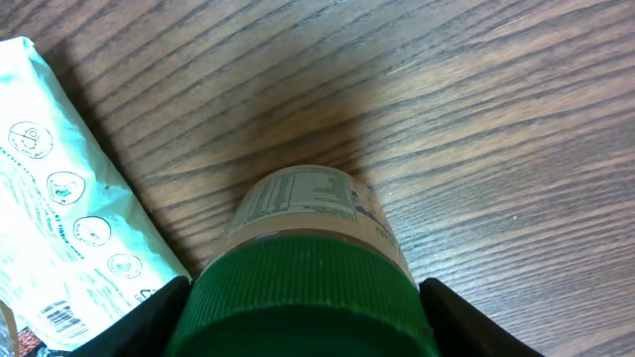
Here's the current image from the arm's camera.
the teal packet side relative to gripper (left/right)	left
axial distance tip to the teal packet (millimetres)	28
